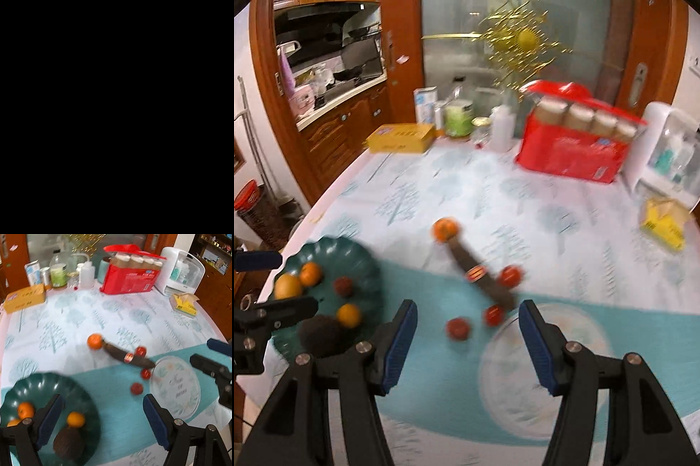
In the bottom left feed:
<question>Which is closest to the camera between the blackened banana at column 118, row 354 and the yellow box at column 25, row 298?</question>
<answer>The blackened banana.</answer>
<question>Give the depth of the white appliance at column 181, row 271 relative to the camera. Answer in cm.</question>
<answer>It's roughly 56.2 centimeters from the lens.</answer>
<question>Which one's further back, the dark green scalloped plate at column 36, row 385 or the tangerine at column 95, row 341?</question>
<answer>The tangerine is further.</answer>
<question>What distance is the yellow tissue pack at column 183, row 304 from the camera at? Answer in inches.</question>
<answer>Roughly 21.1 inches from the viewpoint.</answer>
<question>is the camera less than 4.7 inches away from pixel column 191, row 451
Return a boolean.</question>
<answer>False</answer>
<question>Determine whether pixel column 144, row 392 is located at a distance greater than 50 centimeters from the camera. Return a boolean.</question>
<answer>False</answer>
